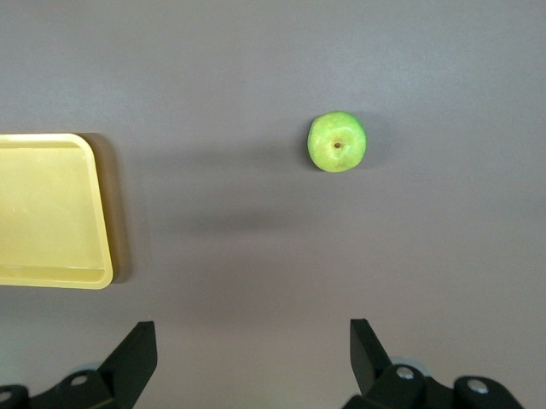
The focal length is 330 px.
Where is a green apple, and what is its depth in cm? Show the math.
Pixel: (336, 141)
Endpoints: (337, 111), (337, 171)
Size in the image = 171 - 111 = 60 px
Physical size ~ 7.5 cm
Distance from the camera = focal length * physical size / size in the image = 330 * 7.5 / 60 = 41.2 cm
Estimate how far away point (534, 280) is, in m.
0.491
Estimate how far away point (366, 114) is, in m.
0.456
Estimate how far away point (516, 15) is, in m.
0.401
